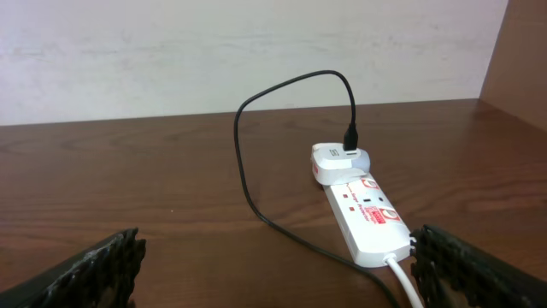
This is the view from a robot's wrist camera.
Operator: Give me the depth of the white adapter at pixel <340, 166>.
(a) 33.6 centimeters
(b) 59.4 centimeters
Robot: (a)
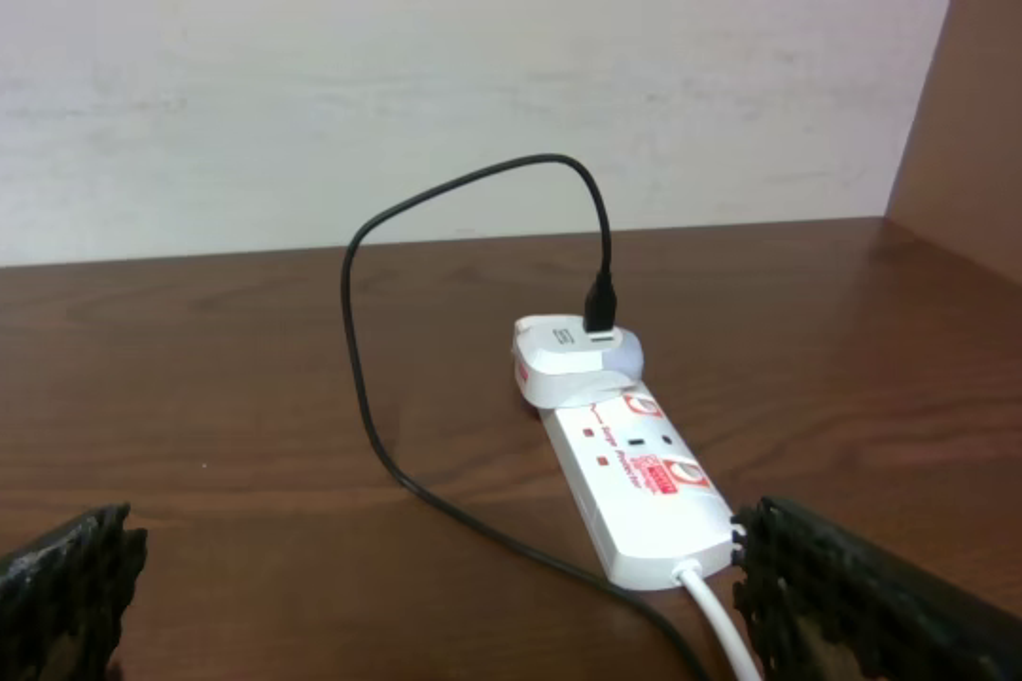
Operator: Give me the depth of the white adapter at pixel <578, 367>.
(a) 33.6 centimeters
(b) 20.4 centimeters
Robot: (a)
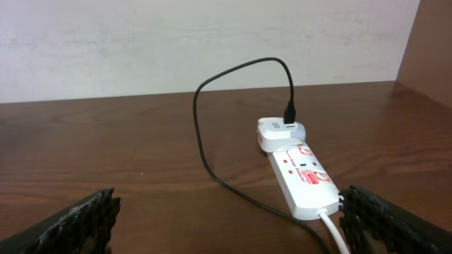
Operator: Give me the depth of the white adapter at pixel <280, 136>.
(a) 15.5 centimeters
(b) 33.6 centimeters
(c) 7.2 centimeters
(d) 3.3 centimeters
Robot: (b)
